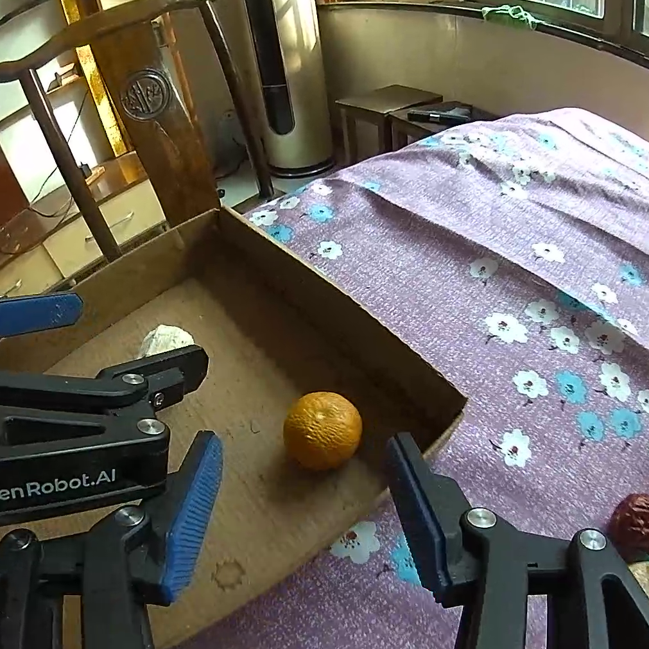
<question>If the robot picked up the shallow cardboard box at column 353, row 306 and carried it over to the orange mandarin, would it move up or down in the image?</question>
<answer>Down</answer>
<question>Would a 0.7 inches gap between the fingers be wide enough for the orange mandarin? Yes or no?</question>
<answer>No</answer>
